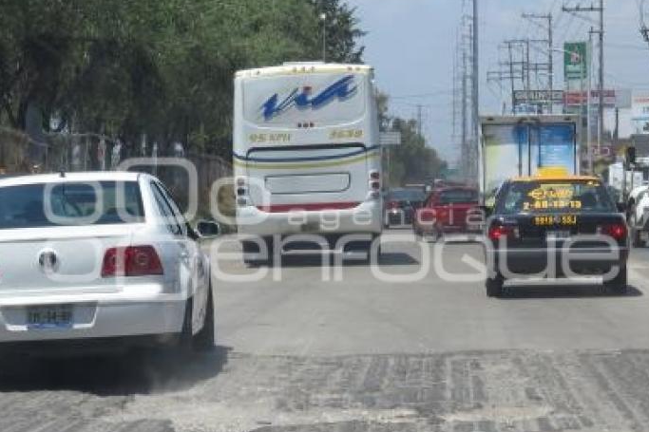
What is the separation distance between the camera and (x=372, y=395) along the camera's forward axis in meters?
10.5

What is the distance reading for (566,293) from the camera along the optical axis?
19804 millimetres

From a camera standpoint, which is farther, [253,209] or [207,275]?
[253,209]

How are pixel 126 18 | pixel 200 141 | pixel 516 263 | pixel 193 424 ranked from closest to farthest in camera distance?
pixel 193 424 → pixel 516 263 → pixel 126 18 → pixel 200 141

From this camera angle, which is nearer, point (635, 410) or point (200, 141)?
point (635, 410)

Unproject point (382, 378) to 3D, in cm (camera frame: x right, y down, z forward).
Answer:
(47, 131, 1144)

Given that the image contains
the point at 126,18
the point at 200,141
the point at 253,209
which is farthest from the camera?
the point at 200,141

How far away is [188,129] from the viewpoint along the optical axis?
5564 centimetres

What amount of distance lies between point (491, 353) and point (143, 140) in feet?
140

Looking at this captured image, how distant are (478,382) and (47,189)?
3828mm

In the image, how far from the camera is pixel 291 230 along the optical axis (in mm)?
25854

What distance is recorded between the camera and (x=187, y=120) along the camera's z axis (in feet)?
169

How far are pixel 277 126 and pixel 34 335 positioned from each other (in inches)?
609

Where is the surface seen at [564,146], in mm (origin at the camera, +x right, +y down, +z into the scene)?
(5966, -1721, 35227)

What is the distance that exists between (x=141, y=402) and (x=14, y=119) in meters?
32.3

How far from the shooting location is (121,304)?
1072 cm

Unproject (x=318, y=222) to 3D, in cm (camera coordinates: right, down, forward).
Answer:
(-10, 12, 2573)

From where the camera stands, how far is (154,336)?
35.7 feet

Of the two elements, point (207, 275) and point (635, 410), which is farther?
point (207, 275)

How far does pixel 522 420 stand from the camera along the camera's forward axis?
31.1 ft

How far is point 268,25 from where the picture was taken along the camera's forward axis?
56173 millimetres

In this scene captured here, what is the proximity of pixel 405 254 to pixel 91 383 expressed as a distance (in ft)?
63.1

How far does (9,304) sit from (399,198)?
4270 centimetres
